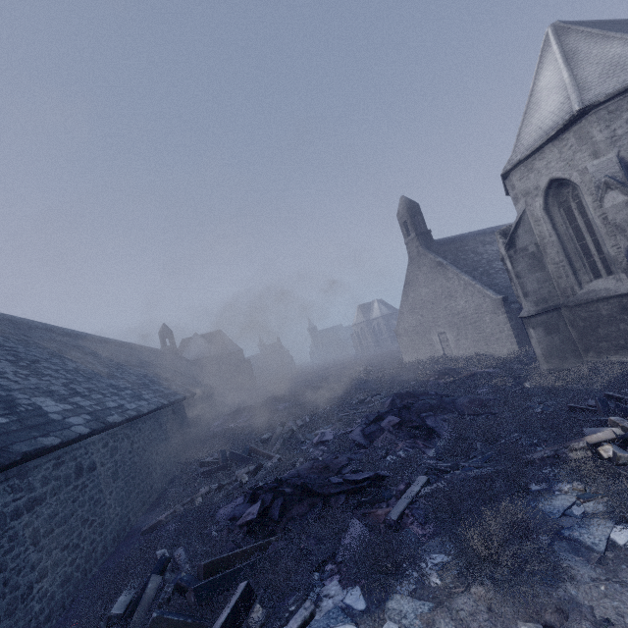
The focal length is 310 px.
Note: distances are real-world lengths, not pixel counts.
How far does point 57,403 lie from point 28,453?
10.0 feet

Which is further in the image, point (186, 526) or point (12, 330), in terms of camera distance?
point (12, 330)

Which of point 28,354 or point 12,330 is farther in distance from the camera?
point 12,330

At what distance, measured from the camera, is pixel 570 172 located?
9.72 metres

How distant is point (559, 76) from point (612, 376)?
9789 mm

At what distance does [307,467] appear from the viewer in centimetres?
788

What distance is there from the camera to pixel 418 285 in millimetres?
24984

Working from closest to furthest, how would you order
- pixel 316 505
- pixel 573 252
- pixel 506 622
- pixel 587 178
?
1. pixel 506 622
2. pixel 316 505
3. pixel 587 178
4. pixel 573 252

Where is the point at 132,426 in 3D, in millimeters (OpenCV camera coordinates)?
(-5896, 3659, 10227)

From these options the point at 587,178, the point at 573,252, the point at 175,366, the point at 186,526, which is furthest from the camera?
the point at 175,366

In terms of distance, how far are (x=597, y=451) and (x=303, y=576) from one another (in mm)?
4857

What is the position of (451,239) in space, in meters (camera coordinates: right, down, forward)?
(10.87, -5.84, 24.77)

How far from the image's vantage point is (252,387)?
54.8 metres

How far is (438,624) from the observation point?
3.26 m

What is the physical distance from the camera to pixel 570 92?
382 inches

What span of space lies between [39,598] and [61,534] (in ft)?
3.25

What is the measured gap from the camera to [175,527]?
6871 mm

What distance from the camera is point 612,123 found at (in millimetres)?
8680

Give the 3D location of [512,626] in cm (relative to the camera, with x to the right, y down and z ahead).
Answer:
(192, 302, 304)

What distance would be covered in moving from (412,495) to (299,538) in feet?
6.88

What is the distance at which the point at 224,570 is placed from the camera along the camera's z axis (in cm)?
461

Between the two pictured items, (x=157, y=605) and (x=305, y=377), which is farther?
(x=305, y=377)

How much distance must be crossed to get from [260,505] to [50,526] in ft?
12.5
